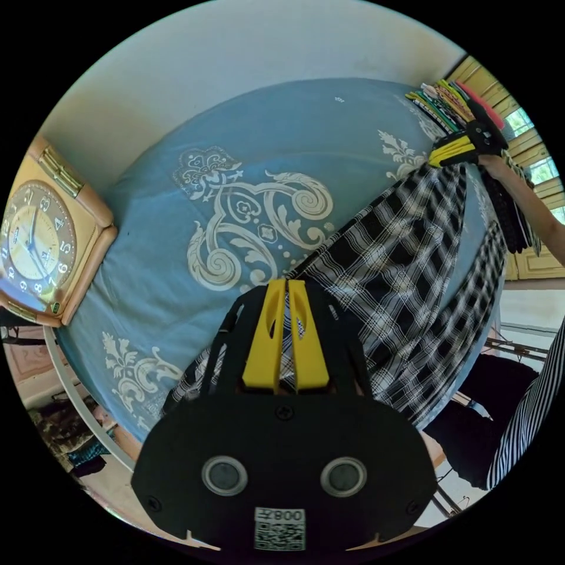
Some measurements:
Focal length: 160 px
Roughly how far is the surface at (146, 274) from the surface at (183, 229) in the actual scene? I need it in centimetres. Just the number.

9.4

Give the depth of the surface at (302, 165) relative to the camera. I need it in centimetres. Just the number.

22.7

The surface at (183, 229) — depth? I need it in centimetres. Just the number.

21.2

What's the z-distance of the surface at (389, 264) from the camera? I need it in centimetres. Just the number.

23.2

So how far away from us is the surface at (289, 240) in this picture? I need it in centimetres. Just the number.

22.8

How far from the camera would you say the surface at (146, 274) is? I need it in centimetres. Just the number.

20.7

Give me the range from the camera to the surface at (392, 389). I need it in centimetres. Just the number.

22.8

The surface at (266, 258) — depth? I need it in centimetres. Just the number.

22.5

